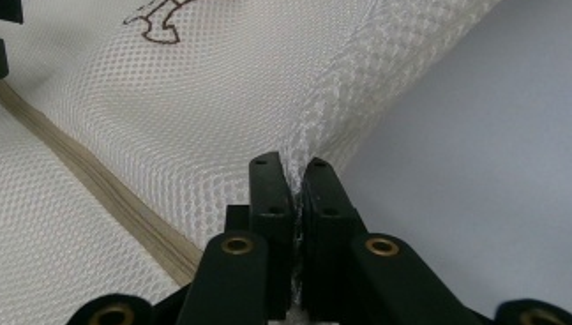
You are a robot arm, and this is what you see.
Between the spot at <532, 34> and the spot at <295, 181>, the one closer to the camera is the spot at <295, 181>.
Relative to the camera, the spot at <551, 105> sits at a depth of 17.8 cm.
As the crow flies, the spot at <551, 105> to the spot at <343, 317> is 15.6 cm.
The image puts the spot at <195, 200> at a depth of 16.4 cm.
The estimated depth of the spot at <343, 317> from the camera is 7.8 cm.
